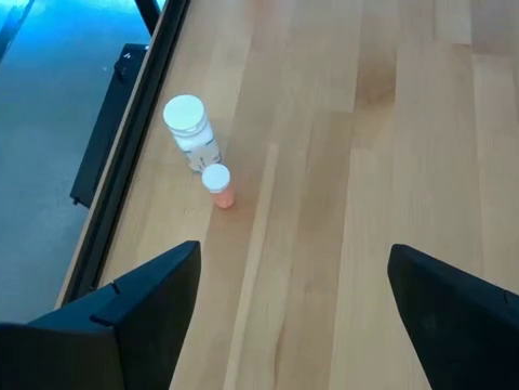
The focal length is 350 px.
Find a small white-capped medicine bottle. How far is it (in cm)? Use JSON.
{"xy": [186, 118], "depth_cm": 32.7}
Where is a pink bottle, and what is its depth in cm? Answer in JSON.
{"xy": [216, 173], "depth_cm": 32.8}
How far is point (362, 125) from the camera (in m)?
0.41
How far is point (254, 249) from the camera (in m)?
0.36
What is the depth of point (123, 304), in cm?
6.6
